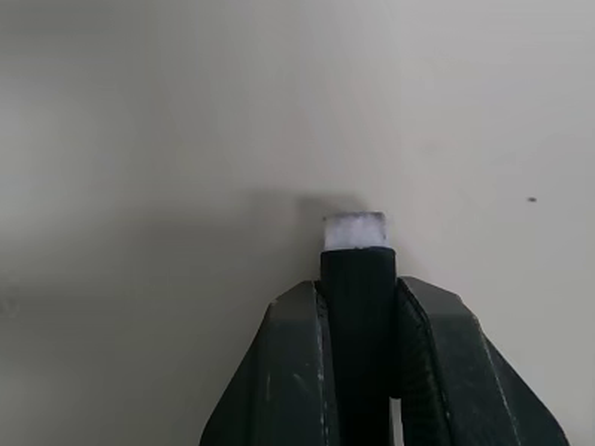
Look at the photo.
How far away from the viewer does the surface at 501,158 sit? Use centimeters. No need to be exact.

11 cm

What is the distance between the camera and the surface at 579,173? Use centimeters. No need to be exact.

11 cm

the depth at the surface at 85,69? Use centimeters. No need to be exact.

11 cm

